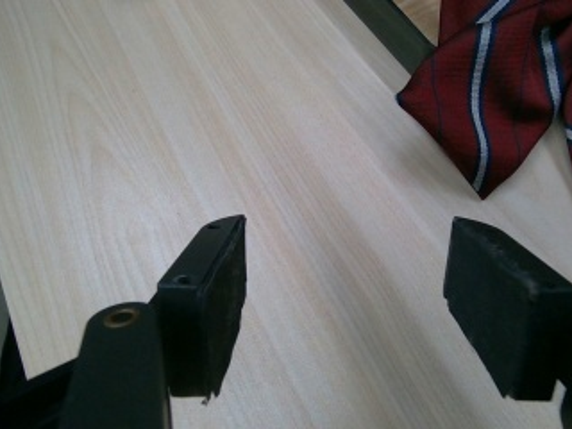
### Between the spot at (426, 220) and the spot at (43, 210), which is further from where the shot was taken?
The spot at (43, 210).

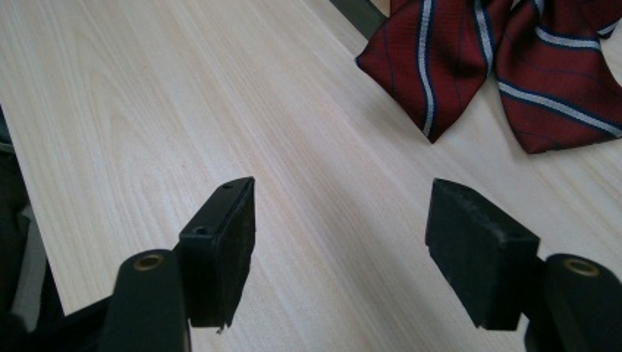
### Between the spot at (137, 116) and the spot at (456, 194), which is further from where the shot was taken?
The spot at (137, 116).

